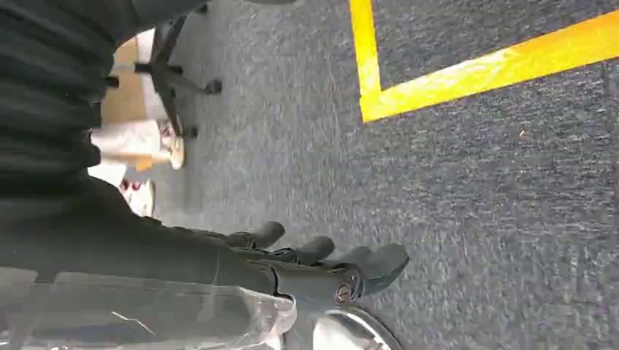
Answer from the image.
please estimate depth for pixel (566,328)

I'd estimate 50.7 cm.

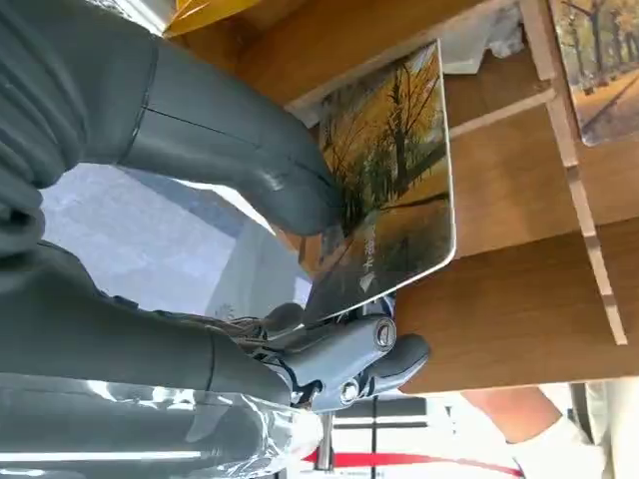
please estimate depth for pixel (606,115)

I'd estimate 14.6 cm.

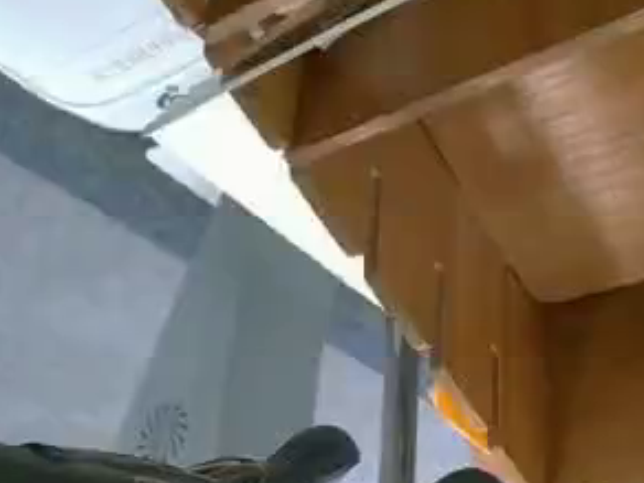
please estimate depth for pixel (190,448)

I'd estimate 125.9 cm.

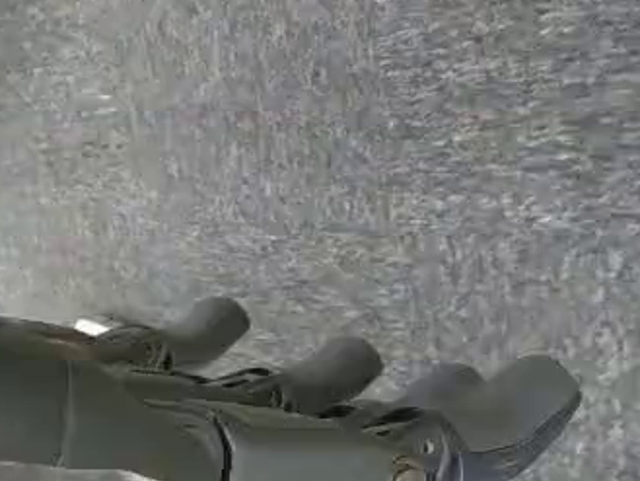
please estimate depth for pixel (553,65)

I'd estimate 68.4 cm.

